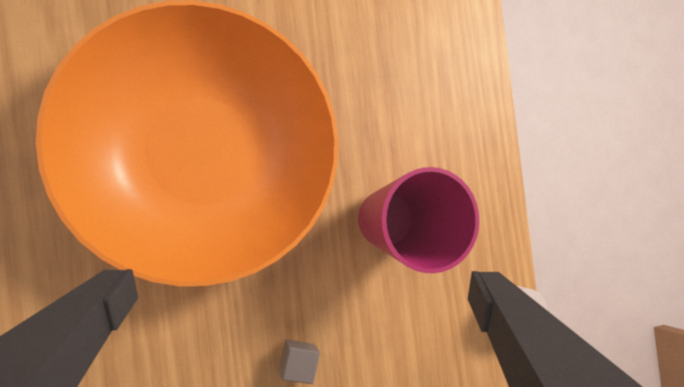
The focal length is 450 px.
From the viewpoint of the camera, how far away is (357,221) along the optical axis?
0.370m

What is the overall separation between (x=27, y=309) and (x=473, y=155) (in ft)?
1.196

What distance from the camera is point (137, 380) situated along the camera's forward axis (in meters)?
0.323

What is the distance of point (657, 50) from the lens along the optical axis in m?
1.250

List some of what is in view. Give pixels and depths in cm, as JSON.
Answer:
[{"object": "block", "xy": [298, 362], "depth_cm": 32.9}, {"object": "cup", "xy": [423, 219], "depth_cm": 36.1}, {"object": "bowl", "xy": [187, 143], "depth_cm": 33.5}]

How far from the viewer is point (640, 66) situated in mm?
1232

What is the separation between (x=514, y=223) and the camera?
0.407 m

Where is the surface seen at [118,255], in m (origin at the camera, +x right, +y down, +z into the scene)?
(-0.142, 0.040, 0.285)

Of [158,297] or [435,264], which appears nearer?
[435,264]

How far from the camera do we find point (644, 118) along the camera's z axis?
122.7 cm

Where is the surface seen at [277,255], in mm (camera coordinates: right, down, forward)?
(-44, 42, 304)

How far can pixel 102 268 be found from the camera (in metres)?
0.321

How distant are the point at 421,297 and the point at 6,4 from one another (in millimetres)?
380

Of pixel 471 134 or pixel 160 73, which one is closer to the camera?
pixel 160 73

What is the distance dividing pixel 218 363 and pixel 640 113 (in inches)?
51.74

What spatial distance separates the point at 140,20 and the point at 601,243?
1219 millimetres

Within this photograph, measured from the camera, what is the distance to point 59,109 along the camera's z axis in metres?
0.283

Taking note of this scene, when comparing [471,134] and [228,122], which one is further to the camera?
[471,134]
